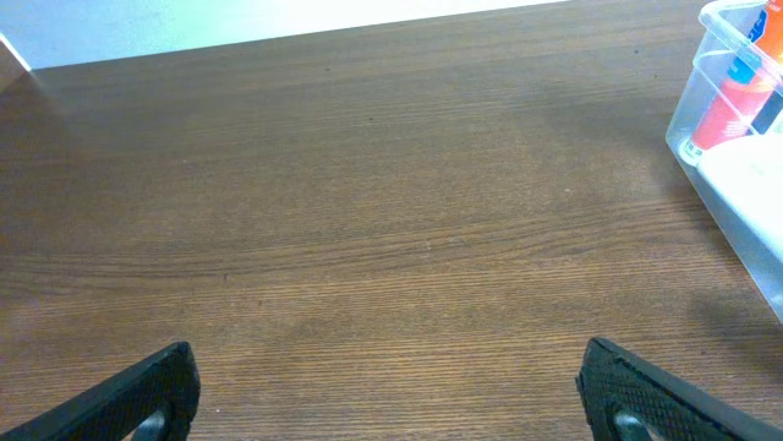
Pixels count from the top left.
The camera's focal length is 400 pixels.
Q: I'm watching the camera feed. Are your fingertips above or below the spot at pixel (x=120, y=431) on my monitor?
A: above
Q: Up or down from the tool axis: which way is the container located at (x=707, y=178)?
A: down
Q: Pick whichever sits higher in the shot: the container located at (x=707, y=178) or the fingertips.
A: the container located at (x=707, y=178)
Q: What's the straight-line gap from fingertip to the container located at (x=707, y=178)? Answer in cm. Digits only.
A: 28.8
